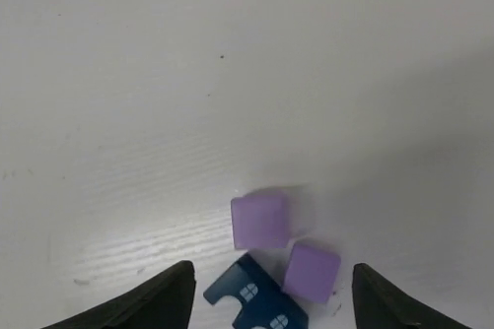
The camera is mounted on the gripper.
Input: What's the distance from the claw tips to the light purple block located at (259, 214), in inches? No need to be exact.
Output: 3 in.
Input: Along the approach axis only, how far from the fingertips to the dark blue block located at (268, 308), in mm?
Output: 22 mm.
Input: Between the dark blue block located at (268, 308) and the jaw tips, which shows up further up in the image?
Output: The jaw tips.
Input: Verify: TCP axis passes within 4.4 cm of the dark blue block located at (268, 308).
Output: No.
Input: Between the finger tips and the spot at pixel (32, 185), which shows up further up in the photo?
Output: The spot at pixel (32, 185).
